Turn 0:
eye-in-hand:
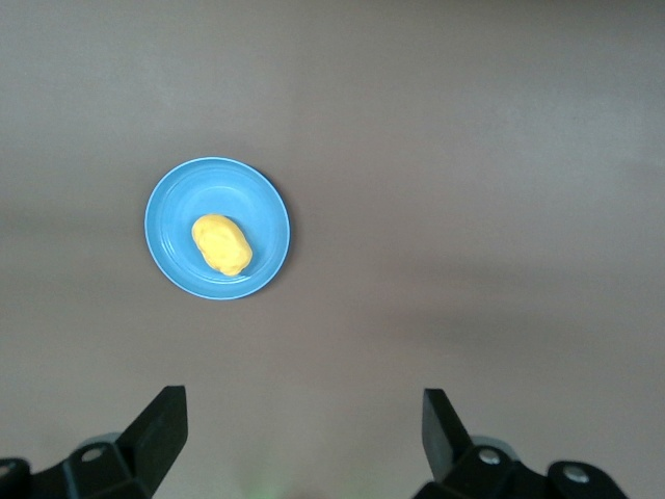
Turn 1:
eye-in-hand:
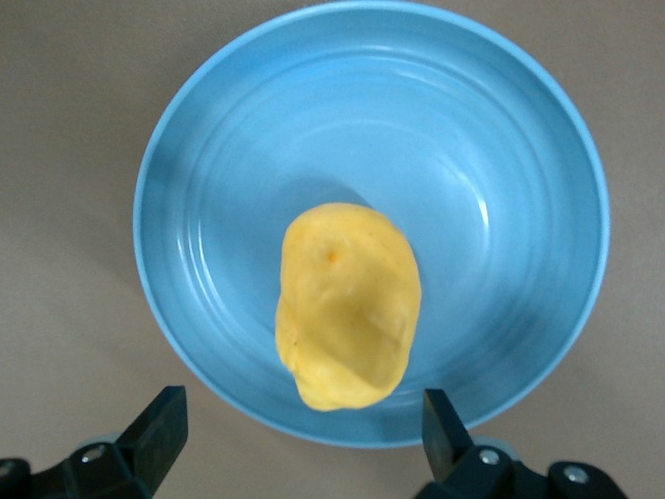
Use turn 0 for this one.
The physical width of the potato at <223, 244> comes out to 6.0 cm.
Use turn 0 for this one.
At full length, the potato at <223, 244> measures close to 8.8 cm.
